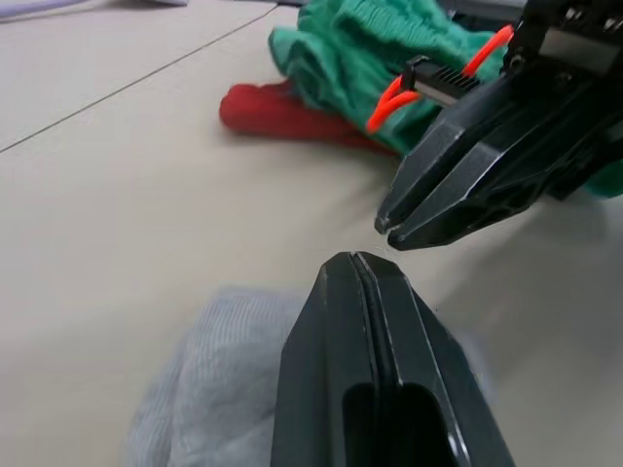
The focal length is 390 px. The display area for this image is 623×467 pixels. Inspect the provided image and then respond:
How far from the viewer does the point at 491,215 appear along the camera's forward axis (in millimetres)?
108

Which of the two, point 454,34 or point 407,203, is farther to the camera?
point 454,34

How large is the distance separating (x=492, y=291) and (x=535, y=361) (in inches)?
1.31

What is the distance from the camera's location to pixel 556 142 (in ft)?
0.349

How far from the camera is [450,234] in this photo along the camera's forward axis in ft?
0.344

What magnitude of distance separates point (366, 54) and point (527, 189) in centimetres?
16.3

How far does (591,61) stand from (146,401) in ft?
0.531

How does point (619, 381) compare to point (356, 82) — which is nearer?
point (619, 381)

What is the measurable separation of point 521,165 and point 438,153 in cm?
2.2

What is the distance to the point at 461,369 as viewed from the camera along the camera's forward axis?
0.061 metres

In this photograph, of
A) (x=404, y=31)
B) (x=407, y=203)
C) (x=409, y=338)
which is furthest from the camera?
(x=404, y=31)

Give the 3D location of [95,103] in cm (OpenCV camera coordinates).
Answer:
(-15.8, -9.5, 28.1)

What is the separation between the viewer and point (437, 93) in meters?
0.166

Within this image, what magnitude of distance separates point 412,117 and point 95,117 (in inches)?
8.39

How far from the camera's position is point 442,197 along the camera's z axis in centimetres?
9.7

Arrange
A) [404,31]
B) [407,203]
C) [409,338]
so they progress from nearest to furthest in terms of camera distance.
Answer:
1. [409,338]
2. [407,203]
3. [404,31]

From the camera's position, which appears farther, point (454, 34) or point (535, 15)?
point (454, 34)

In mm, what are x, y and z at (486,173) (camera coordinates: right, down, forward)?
(44, -14, 95)

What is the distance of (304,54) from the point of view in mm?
242

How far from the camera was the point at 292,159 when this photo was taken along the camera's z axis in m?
0.236

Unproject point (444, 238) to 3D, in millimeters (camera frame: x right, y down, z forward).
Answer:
(37, 2, 105)

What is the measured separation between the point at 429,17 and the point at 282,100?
10.9 cm

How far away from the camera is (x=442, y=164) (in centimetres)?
10.2
